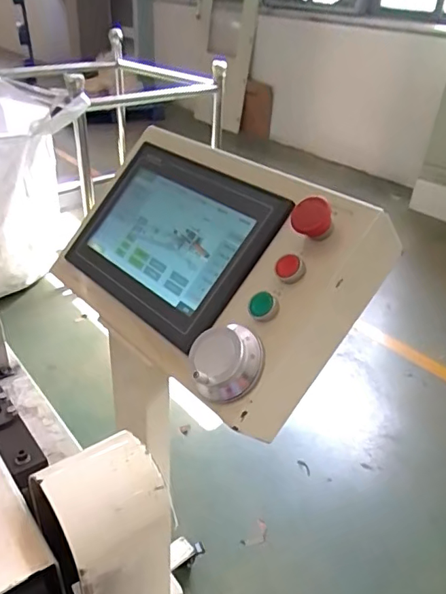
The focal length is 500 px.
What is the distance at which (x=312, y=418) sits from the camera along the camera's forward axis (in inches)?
73.47

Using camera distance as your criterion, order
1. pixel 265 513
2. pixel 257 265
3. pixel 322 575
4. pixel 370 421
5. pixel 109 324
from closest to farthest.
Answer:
pixel 257 265, pixel 109 324, pixel 322 575, pixel 265 513, pixel 370 421

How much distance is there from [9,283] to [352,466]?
1535 millimetres

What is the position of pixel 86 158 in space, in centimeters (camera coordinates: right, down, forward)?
(-67.3, -67.7, 252.5)

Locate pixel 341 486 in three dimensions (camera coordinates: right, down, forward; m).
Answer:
(0.347, 0.553, 1.442)

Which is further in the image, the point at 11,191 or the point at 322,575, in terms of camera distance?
the point at 11,191

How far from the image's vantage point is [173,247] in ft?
1.803

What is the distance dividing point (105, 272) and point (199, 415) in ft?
3.508

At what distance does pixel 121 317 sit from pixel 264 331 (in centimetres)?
18.0

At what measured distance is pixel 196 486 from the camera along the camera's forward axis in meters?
1.542

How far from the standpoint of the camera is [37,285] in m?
2.265

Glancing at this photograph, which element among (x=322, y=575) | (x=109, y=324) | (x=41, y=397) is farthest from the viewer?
(x=322, y=575)

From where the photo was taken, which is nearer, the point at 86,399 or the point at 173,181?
the point at 173,181

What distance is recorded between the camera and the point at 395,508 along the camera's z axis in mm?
1358

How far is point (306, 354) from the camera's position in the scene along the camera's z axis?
1.546ft

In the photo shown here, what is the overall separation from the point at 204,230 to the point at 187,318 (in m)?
0.093

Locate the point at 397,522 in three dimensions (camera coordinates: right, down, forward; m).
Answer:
(0.468, 0.605, 1.319)

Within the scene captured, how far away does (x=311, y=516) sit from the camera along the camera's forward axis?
4.657 feet

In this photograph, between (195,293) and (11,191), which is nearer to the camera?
(195,293)

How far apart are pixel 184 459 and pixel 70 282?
1.099 m

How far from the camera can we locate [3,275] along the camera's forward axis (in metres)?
2.051

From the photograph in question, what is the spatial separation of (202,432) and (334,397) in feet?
1.809

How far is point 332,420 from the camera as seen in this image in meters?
1.820
